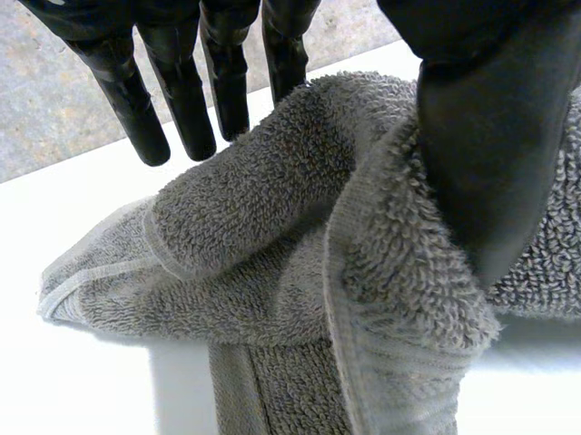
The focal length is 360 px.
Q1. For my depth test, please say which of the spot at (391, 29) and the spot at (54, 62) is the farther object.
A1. Measured from the camera, the farther of the spot at (391, 29) and the spot at (54, 62) is the spot at (391, 29).

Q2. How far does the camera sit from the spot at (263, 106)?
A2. Measured from the camera, the spot at (263, 106) is 596 mm away.

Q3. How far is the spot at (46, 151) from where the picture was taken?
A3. The picture puts the spot at (46, 151) at a depth of 571 mm.

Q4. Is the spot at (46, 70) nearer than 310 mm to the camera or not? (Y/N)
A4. N

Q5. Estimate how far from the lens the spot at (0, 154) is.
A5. The camera's distance to the spot at (0, 154) comes out to 547 mm.

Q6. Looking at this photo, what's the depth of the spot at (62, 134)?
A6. The picture puts the spot at (62, 134) at a depth of 571 mm.

